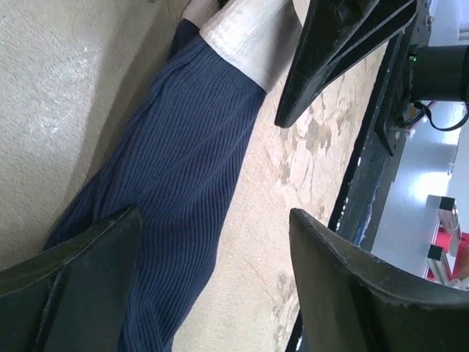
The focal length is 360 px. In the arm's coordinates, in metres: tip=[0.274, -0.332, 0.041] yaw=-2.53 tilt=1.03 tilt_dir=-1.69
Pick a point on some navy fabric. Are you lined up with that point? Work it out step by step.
Navy fabric: pixel (168, 174)
Going straight down, the gripper lands at: (186, 206)
Offset right in the image: about -0.010 m
Offset up in the image: about 0.015 m
Image right, in the arm's axes = (cos(yaw), sin(yaw)) = (cos(-2.53), sin(-2.53)) = (-0.819, -0.574)
Image up, in the arm's axes = (-sin(yaw), cos(yaw)) = (0.574, -0.819)
Move = offset right * image right + offset up * image up = -0.010 * (-0.819, -0.574) + 0.015 * (0.574, -0.819) = (0.017, -0.007) m
Goal = tip + move = (0.274, -0.332) + (0.017, -0.007) = (0.291, -0.339) m
Distance to move = sqrt(0.017^2 + (-0.007)^2) = 0.018 m
Lined up (within 0.02 m)? 0.018 < 0.02, so yes
